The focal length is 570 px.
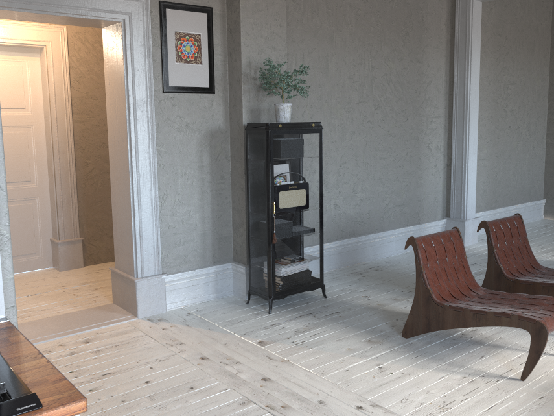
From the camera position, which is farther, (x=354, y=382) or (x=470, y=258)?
(x=470, y=258)

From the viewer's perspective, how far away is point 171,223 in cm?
455

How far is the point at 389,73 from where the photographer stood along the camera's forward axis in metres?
5.91

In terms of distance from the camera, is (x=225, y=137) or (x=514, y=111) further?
(x=514, y=111)

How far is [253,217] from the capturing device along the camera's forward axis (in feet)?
14.9

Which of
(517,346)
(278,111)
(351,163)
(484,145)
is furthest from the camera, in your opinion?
(484,145)

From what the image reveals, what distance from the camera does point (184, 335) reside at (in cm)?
407

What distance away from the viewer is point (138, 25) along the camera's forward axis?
4.18m

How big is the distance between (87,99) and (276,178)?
8.41ft

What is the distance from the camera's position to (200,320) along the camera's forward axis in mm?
4362

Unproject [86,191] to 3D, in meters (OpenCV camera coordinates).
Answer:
(-1.94, -0.17, 5.94)

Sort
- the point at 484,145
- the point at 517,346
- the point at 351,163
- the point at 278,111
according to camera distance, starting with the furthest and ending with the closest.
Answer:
1. the point at 484,145
2. the point at 351,163
3. the point at 278,111
4. the point at 517,346

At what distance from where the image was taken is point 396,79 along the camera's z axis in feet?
19.6

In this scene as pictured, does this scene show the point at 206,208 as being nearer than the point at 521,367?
No

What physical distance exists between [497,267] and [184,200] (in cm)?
246

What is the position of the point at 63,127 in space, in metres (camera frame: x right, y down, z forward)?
(-2.10, -0.79, 5.72)

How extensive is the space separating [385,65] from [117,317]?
3568mm

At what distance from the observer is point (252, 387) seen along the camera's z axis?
3.25 meters

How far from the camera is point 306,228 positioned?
4.60m

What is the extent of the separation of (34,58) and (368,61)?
3.27m

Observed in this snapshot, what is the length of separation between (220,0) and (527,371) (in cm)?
347

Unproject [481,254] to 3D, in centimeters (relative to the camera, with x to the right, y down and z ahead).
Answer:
(222, 51, 618)

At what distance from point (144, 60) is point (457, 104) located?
3.77m
